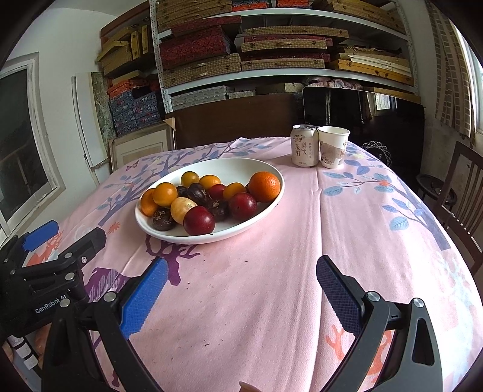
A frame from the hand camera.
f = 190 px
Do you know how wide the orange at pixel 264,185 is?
~4.5 cm

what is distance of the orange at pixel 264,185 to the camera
~25.1 cm

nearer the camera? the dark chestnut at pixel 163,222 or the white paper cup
the dark chestnut

